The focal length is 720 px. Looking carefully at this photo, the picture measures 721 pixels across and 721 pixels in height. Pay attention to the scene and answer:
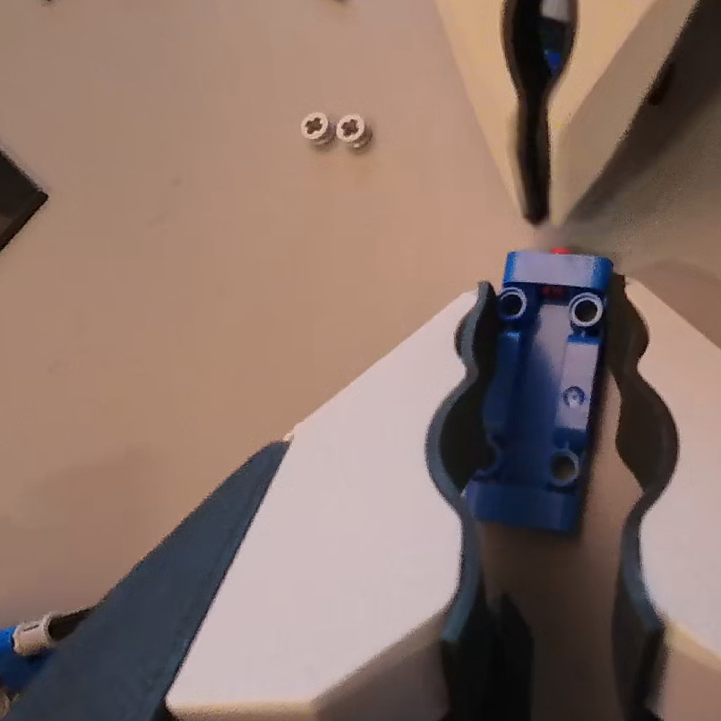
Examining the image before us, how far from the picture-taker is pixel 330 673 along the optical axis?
0.069m

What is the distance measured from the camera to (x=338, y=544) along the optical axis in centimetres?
8.2

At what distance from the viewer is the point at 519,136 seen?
13.2 centimetres

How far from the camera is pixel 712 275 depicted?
0.445ft

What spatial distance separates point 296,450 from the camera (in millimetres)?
97

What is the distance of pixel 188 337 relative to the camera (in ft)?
0.626
